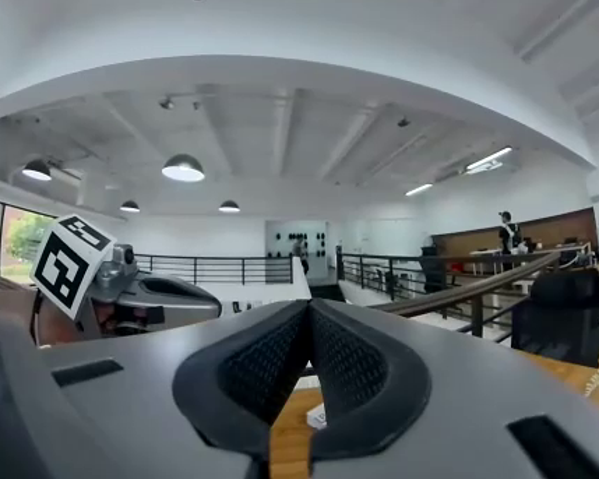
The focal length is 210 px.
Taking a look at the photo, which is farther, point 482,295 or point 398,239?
point 398,239

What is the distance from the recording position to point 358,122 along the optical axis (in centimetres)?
348.1

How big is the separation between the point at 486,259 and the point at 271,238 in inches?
230.93

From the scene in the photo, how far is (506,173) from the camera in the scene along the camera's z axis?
3.861 m

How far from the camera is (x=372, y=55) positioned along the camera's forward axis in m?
0.875

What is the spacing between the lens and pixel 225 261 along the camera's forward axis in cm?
642.7

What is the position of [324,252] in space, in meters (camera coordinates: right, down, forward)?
(0.860, 0.445, 7.331)

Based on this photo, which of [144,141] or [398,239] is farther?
[398,239]

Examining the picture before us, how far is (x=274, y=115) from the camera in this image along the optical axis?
3368 mm

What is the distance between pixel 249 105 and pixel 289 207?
3.929m

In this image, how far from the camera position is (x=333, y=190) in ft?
22.629

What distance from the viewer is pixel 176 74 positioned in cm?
83.0

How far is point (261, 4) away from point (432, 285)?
400.0 centimetres

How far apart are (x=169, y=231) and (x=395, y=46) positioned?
7005 mm

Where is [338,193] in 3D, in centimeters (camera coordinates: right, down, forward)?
(132.3, -154.0, 693.2)

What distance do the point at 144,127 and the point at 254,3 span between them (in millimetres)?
3716

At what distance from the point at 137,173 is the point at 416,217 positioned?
9340mm

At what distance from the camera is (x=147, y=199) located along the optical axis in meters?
5.775

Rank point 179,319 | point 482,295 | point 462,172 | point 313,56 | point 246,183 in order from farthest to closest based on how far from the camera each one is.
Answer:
point 246,183 → point 462,172 → point 482,295 → point 313,56 → point 179,319

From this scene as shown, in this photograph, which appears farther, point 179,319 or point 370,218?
point 370,218

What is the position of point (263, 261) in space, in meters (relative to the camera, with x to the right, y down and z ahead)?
(-1.137, 0.712, 6.729)

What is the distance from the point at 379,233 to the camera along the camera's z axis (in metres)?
7.166

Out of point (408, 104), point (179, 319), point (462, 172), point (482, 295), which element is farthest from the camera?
point (462, 172)
